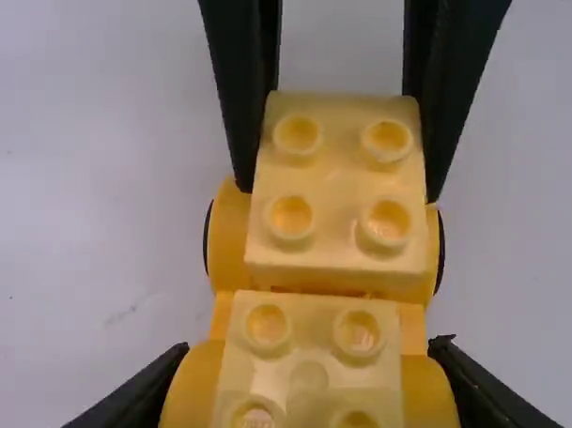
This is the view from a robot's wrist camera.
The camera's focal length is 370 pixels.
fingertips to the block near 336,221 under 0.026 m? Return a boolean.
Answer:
False
